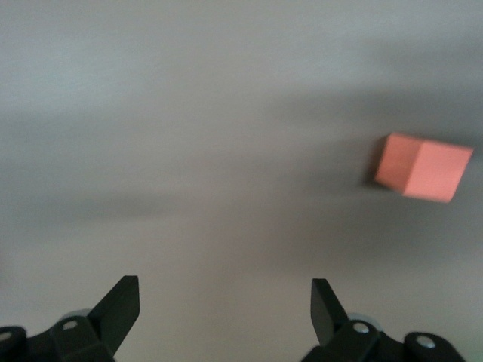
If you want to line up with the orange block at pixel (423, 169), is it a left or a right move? Right, no doubt.
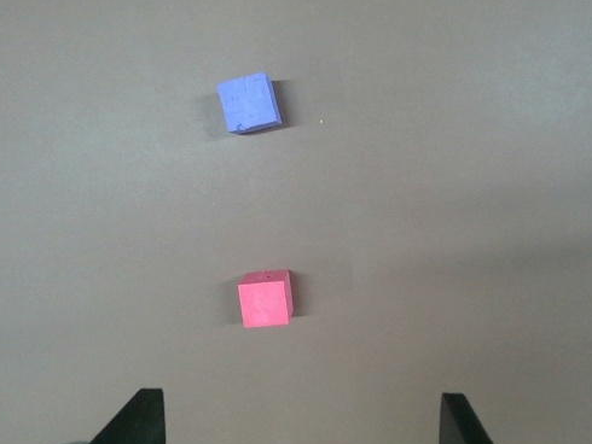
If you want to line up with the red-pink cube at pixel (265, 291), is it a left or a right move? Left, no doubt.
